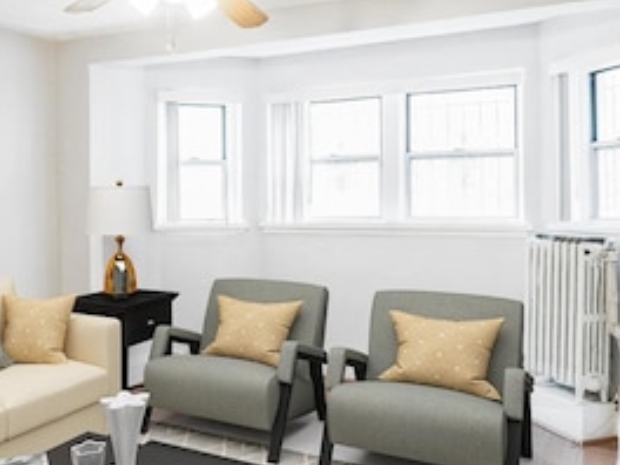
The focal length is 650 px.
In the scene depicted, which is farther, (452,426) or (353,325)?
(353,325)

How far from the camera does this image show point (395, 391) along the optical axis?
3.19 metres

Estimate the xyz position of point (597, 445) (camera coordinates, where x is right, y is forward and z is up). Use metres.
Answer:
(1.59, 3.73, -1.17)

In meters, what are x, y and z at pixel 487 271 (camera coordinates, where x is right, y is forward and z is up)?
(1.22, 4.54, -0.26)

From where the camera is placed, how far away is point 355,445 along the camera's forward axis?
10.4ft

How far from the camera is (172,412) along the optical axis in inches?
154

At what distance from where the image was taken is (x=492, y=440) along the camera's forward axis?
288cm

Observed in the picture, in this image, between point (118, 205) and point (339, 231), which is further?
point (339, 231)

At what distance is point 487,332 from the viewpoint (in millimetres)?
3270

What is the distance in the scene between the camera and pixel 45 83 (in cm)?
455

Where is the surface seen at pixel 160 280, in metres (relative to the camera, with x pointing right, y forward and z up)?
(-1.17, 5.08, -0.37)

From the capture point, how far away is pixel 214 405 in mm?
3549

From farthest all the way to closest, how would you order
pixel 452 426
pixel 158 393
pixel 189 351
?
pixel 189 351
pixel 158 393
pixel 452 426

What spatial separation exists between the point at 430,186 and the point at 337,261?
3.00 ft

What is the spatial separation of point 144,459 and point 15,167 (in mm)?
2643

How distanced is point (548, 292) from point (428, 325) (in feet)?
3.29

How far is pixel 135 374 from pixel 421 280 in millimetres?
2133

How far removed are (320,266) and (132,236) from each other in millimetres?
1458

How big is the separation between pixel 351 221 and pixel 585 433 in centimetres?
214

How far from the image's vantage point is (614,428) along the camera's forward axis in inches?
150

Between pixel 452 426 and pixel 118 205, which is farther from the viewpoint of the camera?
pixel 118 205

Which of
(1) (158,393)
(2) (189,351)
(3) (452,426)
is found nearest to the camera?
(3) (452,426)

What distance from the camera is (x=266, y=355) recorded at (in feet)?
12.2
